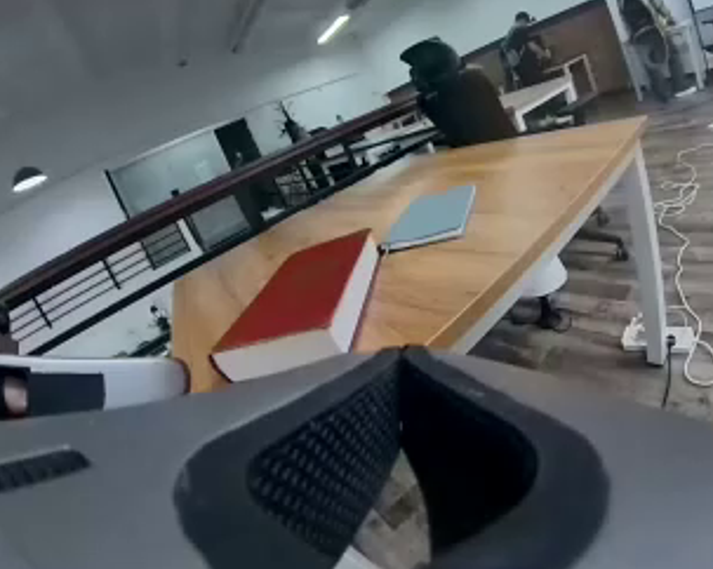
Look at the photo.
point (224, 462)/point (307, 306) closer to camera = point (224, 462)
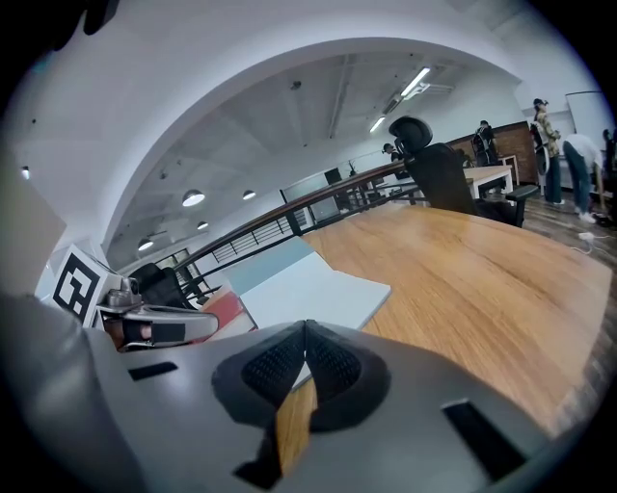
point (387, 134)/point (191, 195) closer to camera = point (191, 195)
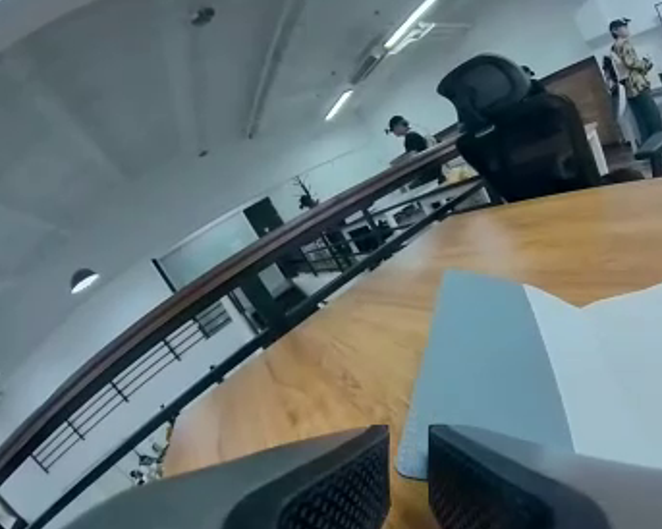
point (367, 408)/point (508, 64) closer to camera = point (367, 408)
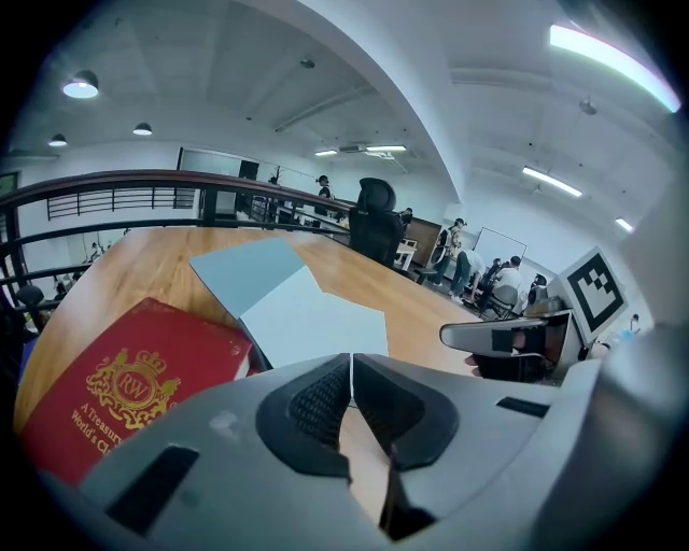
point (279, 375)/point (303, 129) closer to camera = point (279, 375)
